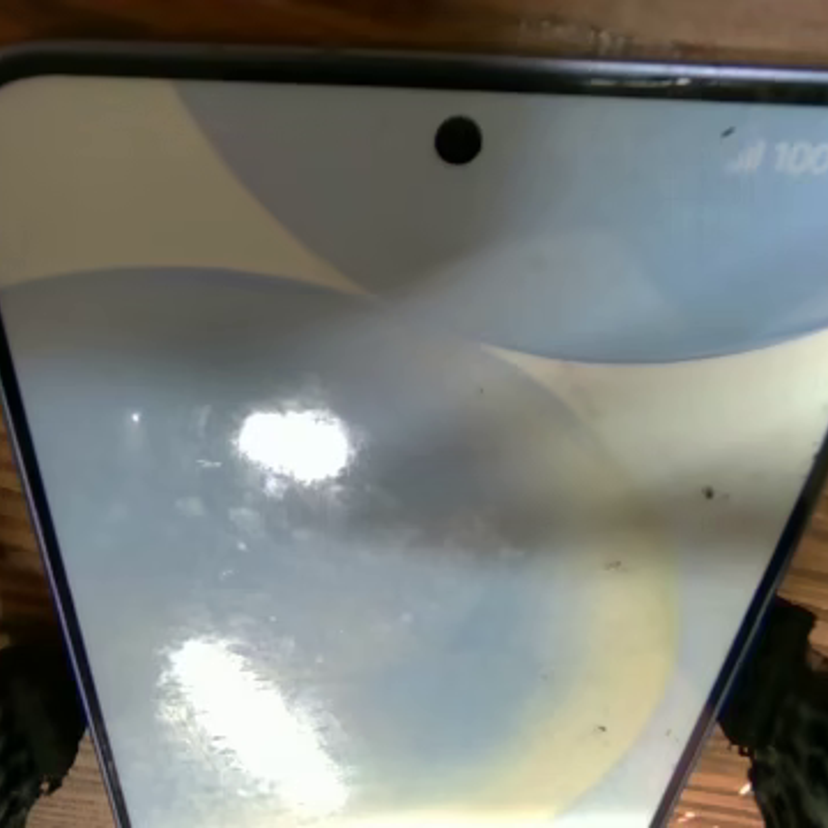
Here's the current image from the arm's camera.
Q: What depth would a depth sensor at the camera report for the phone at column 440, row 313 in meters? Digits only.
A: 0.061
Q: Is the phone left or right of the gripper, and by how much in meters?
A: right 0.007
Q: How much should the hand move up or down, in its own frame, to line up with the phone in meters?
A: up 0.053
